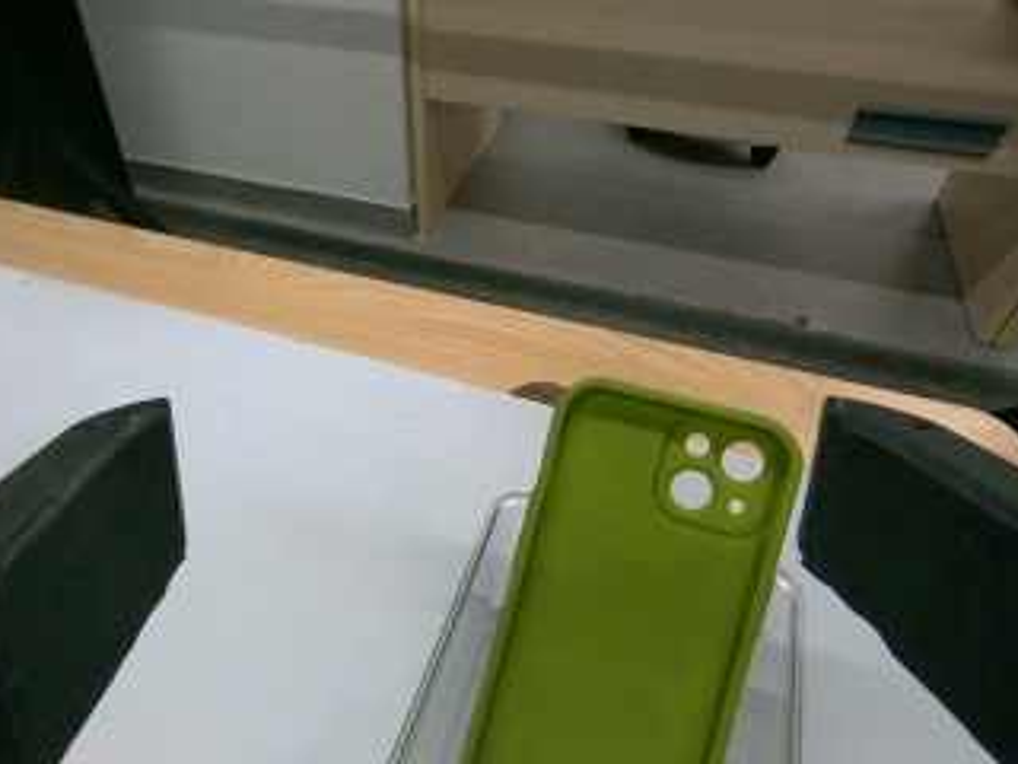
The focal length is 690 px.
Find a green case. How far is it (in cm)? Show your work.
Pixel: (641, 584)
Edges: (513, 563), (759, 627)
Apparent size = sqrt((759 - 513)**2 + (627 - 563)**2) = 254 px
True size ~ 7.5 cm
Distance = focal length * true size / apparent size = 690 * 7.5 / 254 = 20.4 cm
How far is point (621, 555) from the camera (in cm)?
22.1
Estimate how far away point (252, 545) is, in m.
0.310
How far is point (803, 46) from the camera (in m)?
1.098
